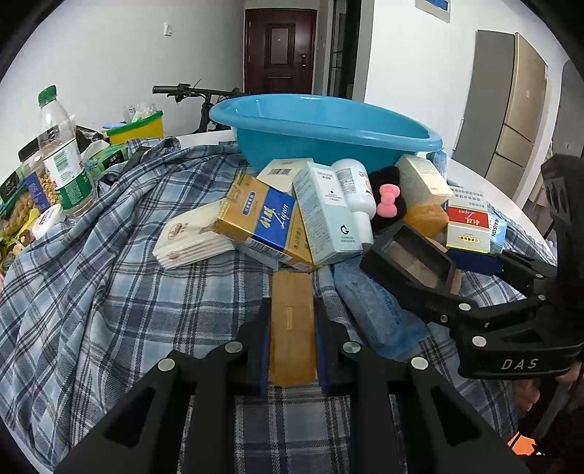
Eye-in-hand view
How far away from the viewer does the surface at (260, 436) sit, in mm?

It's about 95 mm away.

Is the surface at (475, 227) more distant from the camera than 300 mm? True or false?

false

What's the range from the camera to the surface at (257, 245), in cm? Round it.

Depth: 15 cm.

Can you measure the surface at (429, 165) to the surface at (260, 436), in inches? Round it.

About 12 in.

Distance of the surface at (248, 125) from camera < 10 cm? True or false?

false

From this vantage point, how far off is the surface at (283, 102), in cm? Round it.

39 cm or so.

